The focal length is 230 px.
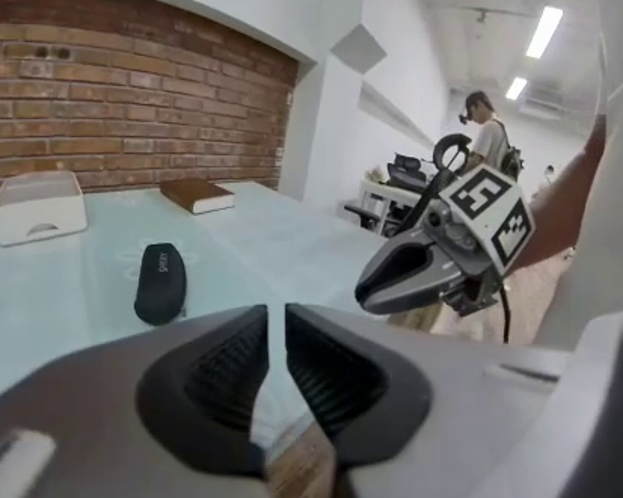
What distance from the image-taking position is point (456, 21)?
191.1 cm

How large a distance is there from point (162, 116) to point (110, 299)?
0.69 meters

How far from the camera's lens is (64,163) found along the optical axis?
0.42m

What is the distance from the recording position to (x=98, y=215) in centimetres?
42.9

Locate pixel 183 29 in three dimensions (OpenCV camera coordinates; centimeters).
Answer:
(-43.8, -76.8, 48.4)

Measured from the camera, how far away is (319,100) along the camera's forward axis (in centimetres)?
98.7

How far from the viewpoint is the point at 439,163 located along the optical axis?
2.492 feet

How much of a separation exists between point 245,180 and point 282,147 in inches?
12.26

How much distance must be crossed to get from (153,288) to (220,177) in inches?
32.41

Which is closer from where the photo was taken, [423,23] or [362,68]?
[362,68]

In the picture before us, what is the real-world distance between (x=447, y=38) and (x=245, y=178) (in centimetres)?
403.7

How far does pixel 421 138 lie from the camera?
140.71 inches

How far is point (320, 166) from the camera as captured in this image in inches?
47.44

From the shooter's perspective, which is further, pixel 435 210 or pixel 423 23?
pixel 423 23

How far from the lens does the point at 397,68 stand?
1664mm

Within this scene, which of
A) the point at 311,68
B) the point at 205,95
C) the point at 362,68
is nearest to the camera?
the point at 205,95

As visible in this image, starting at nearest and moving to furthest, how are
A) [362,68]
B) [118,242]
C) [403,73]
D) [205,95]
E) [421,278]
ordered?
[421,278]
[118,242]
[205,95]
[362,68]
[403,73]

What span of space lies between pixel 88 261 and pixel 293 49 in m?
1.10

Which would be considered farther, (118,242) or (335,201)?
(335,201)

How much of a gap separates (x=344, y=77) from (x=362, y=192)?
946 millimetres

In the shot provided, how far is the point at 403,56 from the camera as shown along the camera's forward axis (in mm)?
1691

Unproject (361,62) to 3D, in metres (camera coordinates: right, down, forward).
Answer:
(0.332, -1.047, 1.039)

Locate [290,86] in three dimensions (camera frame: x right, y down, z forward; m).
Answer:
(-0.090, -0.861, 1.014)
